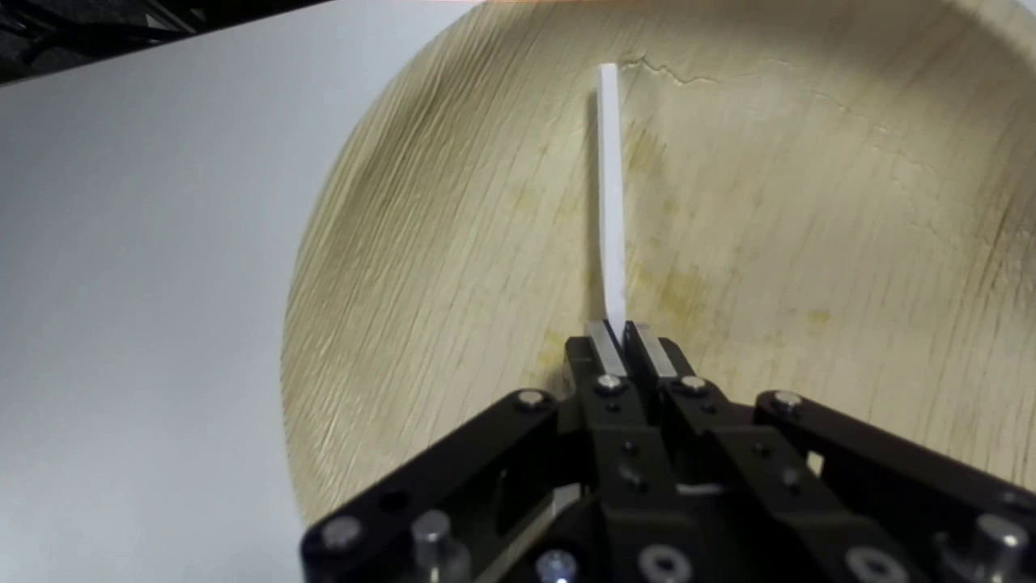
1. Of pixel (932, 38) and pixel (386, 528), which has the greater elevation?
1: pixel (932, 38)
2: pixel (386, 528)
2
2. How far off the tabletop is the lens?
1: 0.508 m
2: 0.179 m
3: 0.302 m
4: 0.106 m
2
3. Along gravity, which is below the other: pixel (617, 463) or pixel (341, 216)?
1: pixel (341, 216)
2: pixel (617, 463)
1
